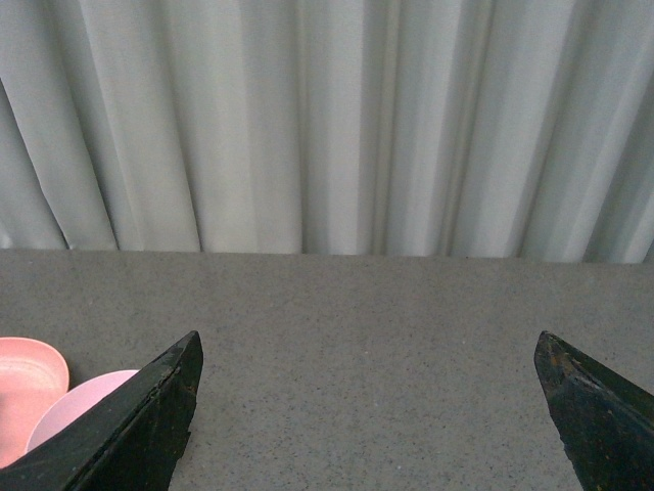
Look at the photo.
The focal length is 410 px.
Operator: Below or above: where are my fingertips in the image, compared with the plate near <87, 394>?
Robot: above
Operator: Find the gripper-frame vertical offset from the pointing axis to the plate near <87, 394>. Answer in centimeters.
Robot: 24.4 centimeters down
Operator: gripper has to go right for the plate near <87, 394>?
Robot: no
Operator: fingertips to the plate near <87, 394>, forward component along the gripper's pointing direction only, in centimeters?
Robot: 19.0 centimeters
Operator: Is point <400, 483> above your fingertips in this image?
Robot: no
